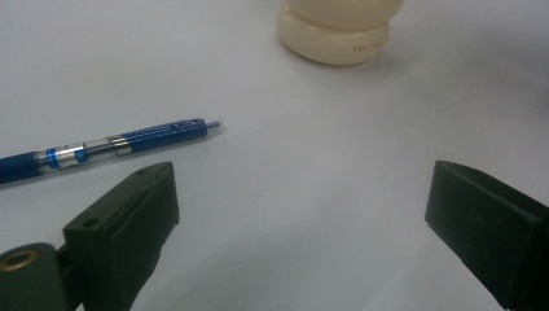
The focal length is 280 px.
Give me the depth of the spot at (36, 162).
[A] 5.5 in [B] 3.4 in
A

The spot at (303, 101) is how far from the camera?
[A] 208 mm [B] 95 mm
A

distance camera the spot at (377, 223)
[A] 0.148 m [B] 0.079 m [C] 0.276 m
A

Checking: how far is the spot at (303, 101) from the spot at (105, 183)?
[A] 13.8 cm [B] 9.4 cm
A

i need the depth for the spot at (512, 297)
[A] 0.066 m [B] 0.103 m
A

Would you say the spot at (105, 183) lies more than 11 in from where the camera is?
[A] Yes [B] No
B

